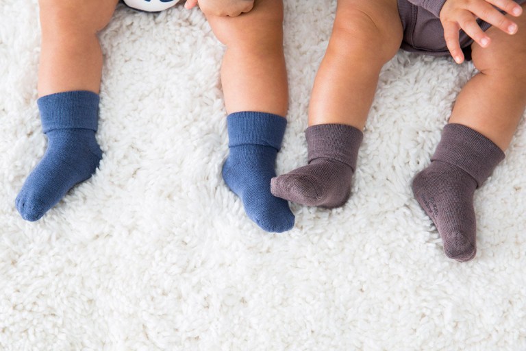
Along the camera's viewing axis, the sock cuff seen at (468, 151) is 0.907 m out.
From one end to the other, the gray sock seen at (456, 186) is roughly 0.138 m.
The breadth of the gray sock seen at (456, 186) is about 0.068 m.
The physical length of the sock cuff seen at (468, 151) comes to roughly 0.065 m.
